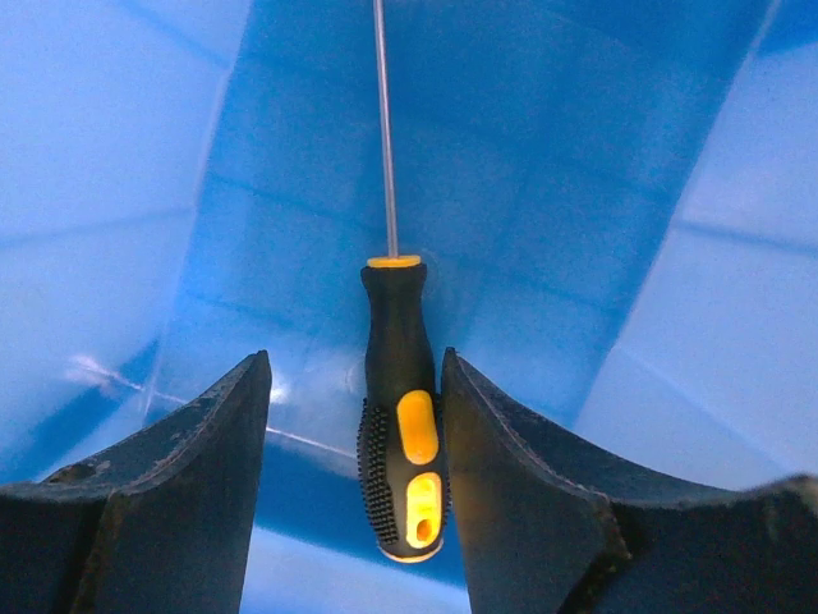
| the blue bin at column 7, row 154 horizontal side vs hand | Left. |
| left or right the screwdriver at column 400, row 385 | Right. |
